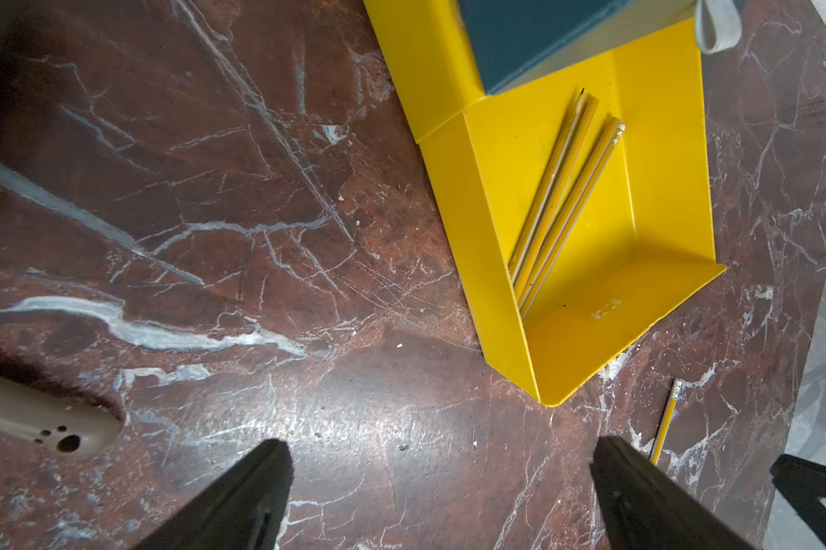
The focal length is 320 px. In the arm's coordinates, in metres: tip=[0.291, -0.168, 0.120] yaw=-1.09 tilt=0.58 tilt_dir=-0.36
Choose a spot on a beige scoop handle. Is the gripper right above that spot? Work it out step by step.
Beige scoop handle: pixel (73, 428)
Spot straight below the gripper: (360, 346)
Error right in the picture ≈ -0.124 m
Error up in the picture ≈ -0.014 m
Picture right, in the arm's axes = (cos(yaw), sin(yaw)) = (cos(-1.09), sin(-1.09)) = (0.462, -0.887)
Picture up, in the arm's axes = (-sin(yaw), cos(yaw)) = (0.887, 0.462)
Move = error right × picture right + error up × picture up = -0.124 × (0.462, -0.887) + (-0.014) × (0.887, 0.462) = (-0.070, 0.104) m
New position = tip + move = (0.291, -0.168) + (-0.070, 0.104) = (0.221, -0.064) m
Distance to move = √((-0.070)² + 0.104²) = 0.125 m
Lined up (within 0.02 m)? 0.125 ≥ 0.02, so no
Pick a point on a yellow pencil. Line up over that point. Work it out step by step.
Yellow pencil: pixel (560, 185)
Spot straight below the gripper: (360, 346)
Error right in the picture ≈ 0.149 m
Error up in the picture ≈ 0.100 m
Picture right, in the arm's axes = (cos(yaw), sin(yaw)) = (cos(-1.09), sin(-1.09)) = (0.462, -0.887)
Picture up, in the arm's axes = (-sin(yaw), cos(yaw)) = (0.887, 0.462)
Move = error right × picture right + error up × picture up = 0.149 × (0.462, -0.887) + 0.100 × (0.887, 0.462) = (0.158, -0.086) m
New position = tip + move = (0.291, -0.168) + (0.158, -0.086) = (0.449, -0.254) m
Distance to move = √(0.158² + (-0.086)²) = 0.180 m
Already lined up (within 0.02 m)? 0.180 ≥ 0.02, so no
